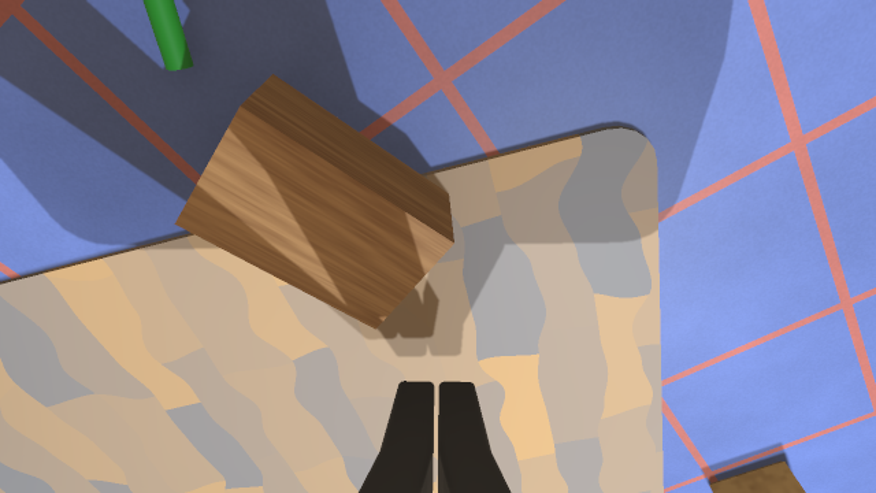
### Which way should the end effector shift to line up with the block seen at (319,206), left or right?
Left.

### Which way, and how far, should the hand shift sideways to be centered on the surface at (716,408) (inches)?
Right 3.6in.

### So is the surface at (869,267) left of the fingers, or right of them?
Right.

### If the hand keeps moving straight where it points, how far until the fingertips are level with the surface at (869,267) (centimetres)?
Approximately 2.1cm.

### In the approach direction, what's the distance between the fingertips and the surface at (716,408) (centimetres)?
Approximately 3.3cm.

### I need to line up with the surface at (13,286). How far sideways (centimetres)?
Left 10.6cm.

